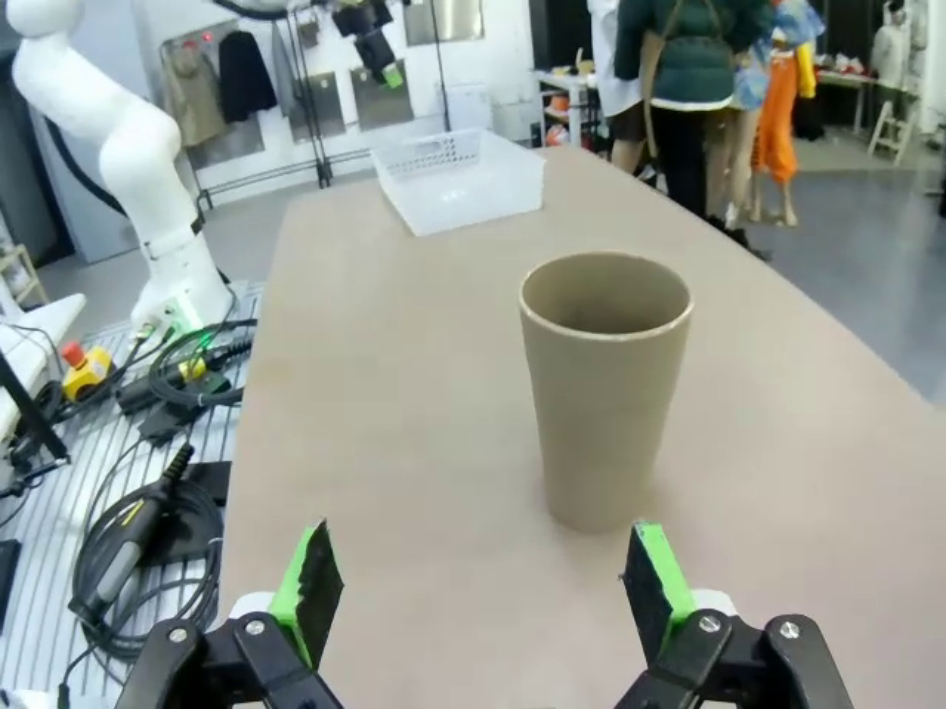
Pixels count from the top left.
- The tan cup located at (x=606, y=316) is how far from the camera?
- The tan cup located at (x=606, y=316) sits about 29.8 centimetres away.
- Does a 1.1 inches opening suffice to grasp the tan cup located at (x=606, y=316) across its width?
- No.
